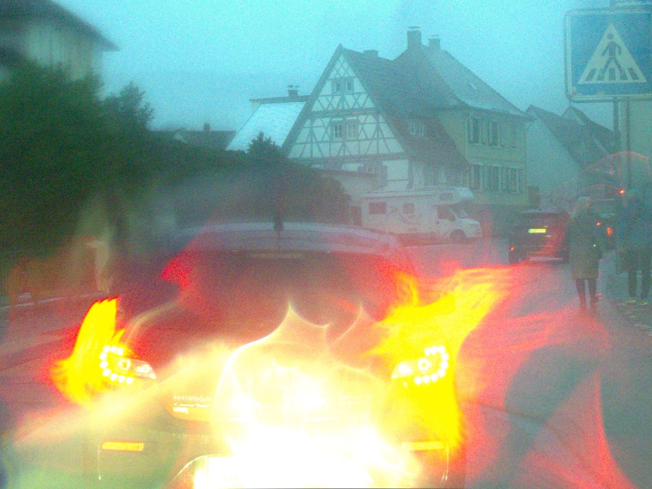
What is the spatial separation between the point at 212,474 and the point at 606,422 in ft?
17.7

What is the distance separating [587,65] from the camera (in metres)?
12.3

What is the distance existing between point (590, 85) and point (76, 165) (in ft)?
60.1

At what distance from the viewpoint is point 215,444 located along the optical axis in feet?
17.9

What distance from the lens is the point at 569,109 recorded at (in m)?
12.3

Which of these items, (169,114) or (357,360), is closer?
(357,360)

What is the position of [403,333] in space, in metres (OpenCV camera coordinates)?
(0.31, 0.35, 5.55)

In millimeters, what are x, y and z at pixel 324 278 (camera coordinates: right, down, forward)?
(-8, 140, 5739)

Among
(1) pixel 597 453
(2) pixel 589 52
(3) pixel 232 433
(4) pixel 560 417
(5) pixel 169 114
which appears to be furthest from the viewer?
(5) pixel 169 114

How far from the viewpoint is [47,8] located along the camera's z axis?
5531cm

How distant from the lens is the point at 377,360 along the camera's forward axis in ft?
18.3

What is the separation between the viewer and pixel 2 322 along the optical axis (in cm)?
1928

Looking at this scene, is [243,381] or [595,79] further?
[595,79]

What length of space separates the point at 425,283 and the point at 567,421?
476cm

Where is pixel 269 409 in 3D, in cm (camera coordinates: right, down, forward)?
(-22, 65, 553)

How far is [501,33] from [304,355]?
7.36 metres

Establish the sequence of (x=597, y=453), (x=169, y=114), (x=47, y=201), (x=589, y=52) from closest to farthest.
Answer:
(x=597, y=453) < (x=589, y=52) < (x=47, y=201) < (x=169, y=114)

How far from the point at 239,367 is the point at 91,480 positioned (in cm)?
73

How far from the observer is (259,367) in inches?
218

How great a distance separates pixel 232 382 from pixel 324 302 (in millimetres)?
478

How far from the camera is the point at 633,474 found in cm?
814

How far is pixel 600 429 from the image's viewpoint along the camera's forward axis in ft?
32.2

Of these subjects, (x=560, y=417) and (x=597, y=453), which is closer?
(x=597, y=453)
